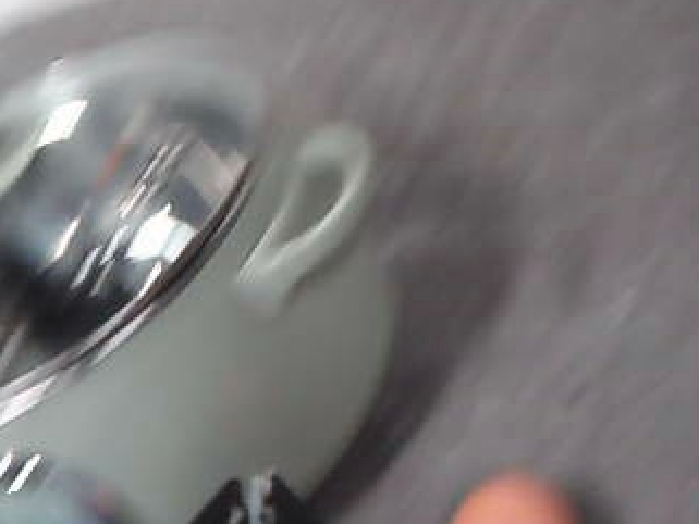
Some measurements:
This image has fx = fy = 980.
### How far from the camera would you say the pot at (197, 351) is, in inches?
Its depth is about 13.0 in.

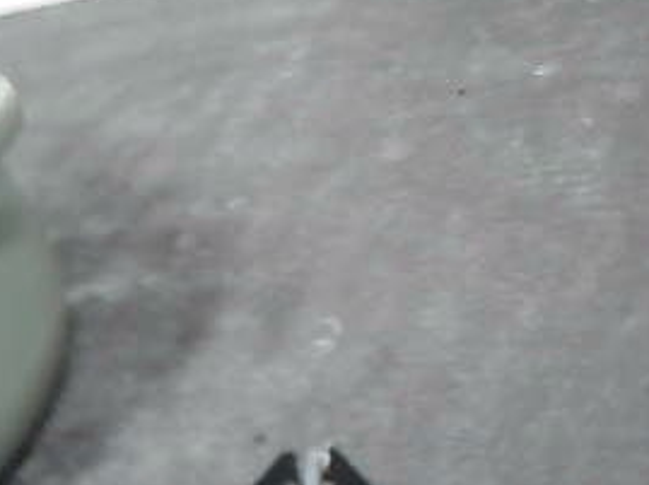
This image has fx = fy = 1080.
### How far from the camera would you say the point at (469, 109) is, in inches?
Its depth is about 19.8 in.

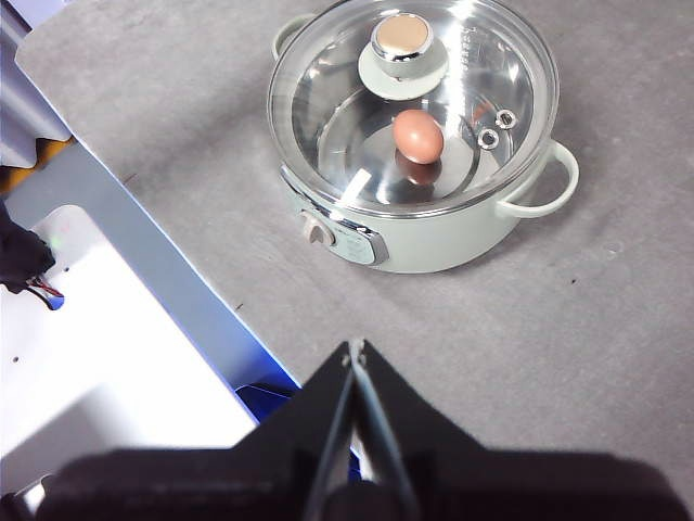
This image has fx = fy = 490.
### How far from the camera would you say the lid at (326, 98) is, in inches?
Its depth is about 19.8 in.

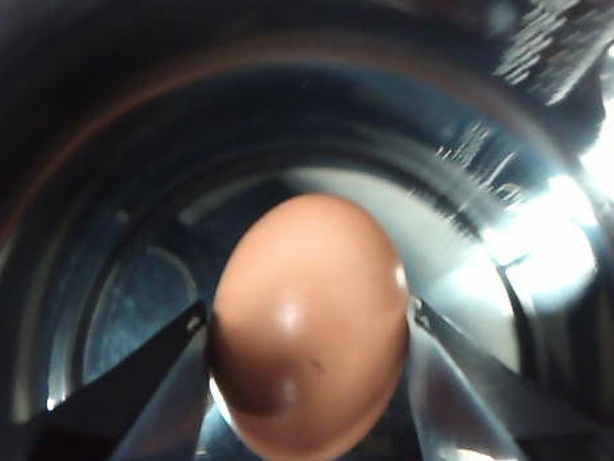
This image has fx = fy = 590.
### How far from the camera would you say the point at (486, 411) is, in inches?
Its depth is about 3.5 in.

